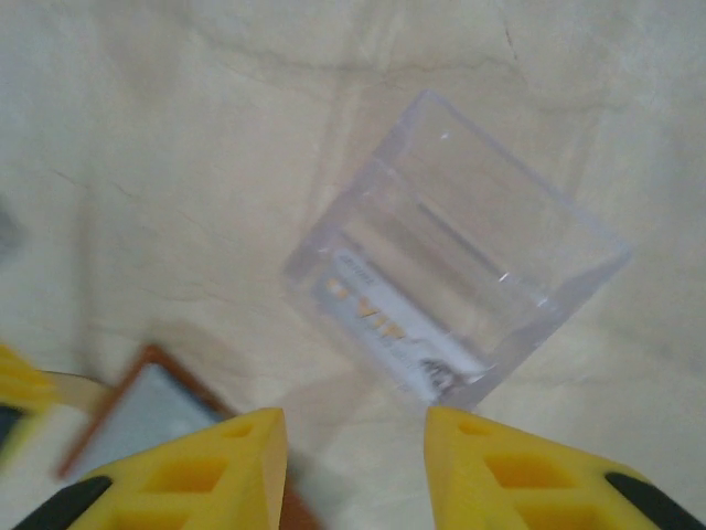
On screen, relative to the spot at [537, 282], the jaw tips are lower.
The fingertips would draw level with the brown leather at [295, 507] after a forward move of 76 mm.
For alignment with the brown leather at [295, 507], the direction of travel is left.
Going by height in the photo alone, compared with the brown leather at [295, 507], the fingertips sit higher.
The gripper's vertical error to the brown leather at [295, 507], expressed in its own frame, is 136 mm down.
